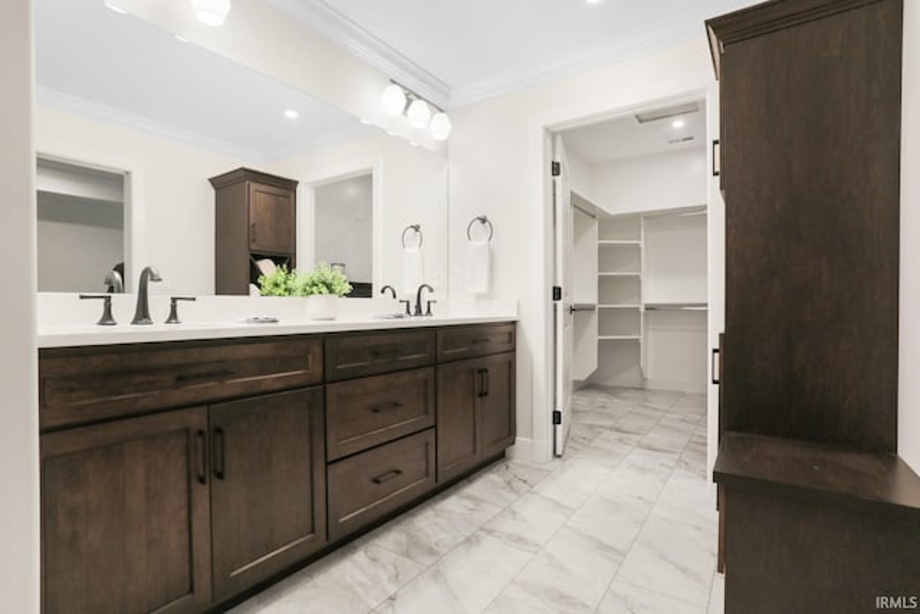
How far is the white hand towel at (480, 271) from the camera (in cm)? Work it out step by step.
Edge pixels: (479, 240), (479, 295)
Real span ≈ 36.3 cm
Span in pixels = 295 - 240 = 55 px
Focal length ≈ 450 px
Depth = focal length × real span / span in pixels = 450 × 36.3 / 55 = 297.0 cm
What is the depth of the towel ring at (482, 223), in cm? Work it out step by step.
Edge pixels: (466, 229), (494, 229)
Real span ≈ 18.8 cm
Span in pixels = 494 - 466 = 28 px
Depth = focal length × real span / span in pixels = 450 × 18.8 / 28 = 302.1 cm
